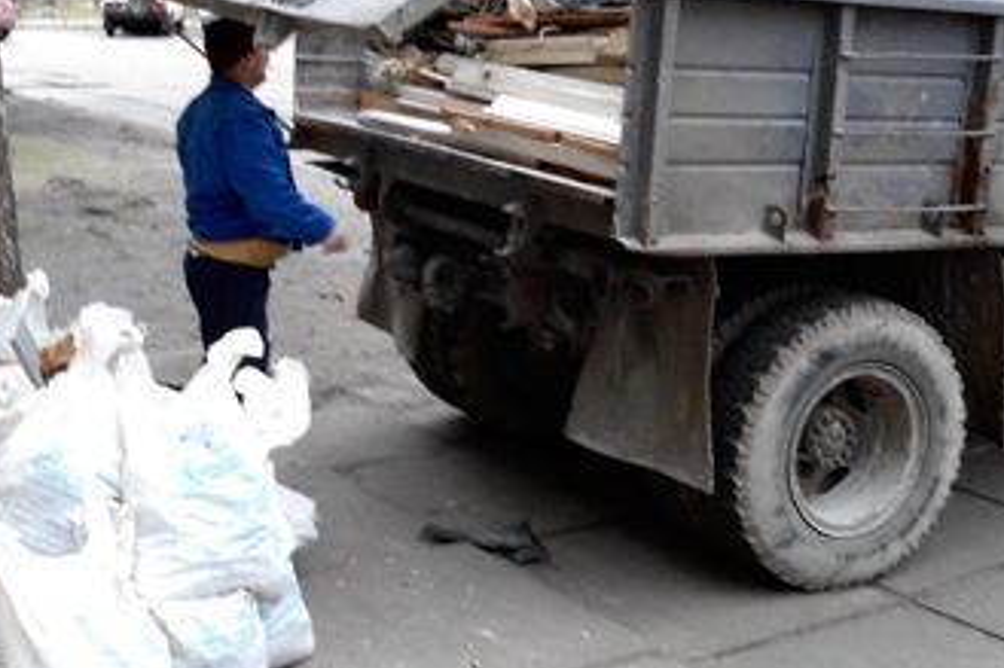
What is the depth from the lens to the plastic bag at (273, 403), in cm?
437.5
